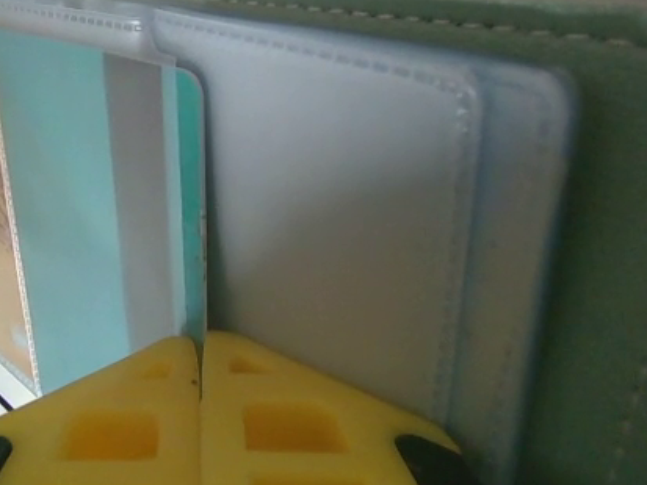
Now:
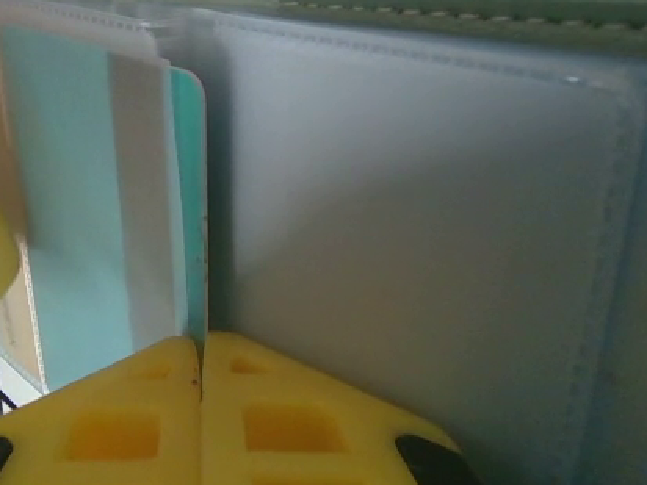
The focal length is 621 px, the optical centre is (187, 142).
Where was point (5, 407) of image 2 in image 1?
out of view
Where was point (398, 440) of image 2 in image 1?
on the gripper
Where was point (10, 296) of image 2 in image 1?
out of view
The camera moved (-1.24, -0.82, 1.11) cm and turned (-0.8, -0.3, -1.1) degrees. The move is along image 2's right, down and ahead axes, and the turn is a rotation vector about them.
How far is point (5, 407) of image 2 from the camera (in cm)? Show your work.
In image 1: out of view, so can't triangulate
Depth by eye ≈ 19.4 cm
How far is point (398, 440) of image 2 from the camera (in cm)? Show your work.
In image 1: it moves with the camera, so can't triangulate
Depth by eye ≈ 6.2 cm
